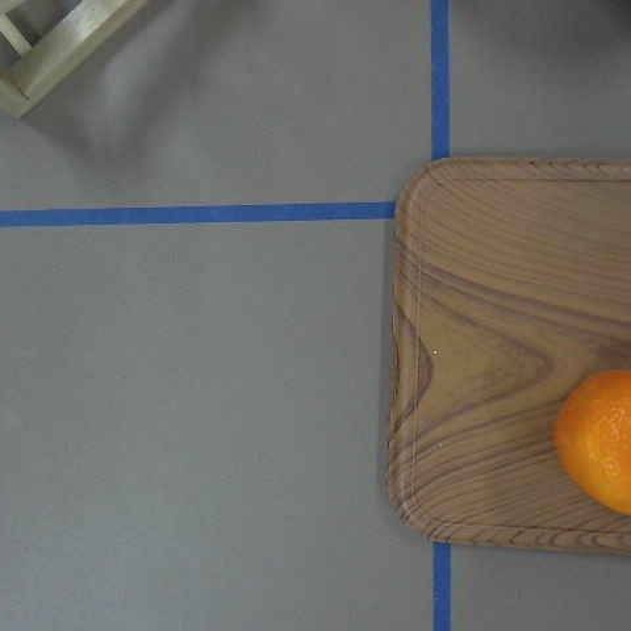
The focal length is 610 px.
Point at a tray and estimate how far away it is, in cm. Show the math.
Pixel: (548, 272)
Edge pixels: (556, 549), (562, 161)
Size in pixels = √((562 − 556)² + (549 − 161)²) = 388 px
Actual size ≈ 21.3 cm
Depth = focal length × actual size ÷ size in pixels = 610 × 21.3 ÷ 388 = 33.5 cm
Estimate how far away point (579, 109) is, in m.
0.339
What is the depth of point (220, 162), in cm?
36.1
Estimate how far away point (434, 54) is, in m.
0.349
